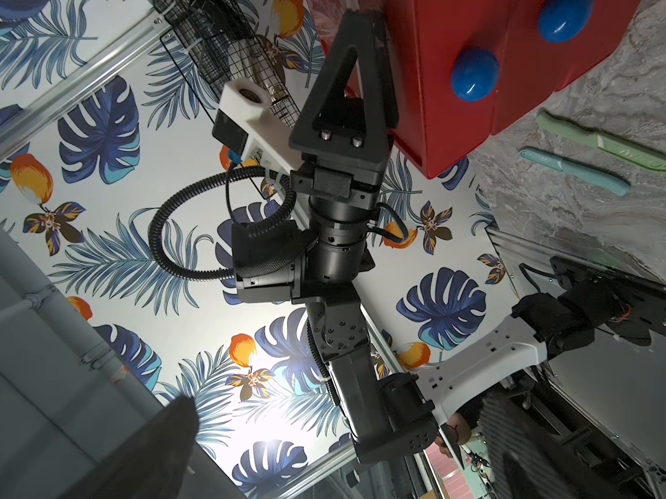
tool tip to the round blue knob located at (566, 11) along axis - 17.3 centimeters
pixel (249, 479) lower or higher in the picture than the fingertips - lower
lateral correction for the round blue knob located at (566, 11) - right
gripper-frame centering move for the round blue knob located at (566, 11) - right: 14.5 centimeters / up: 12.9 centimeters
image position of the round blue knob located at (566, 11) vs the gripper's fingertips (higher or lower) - higher
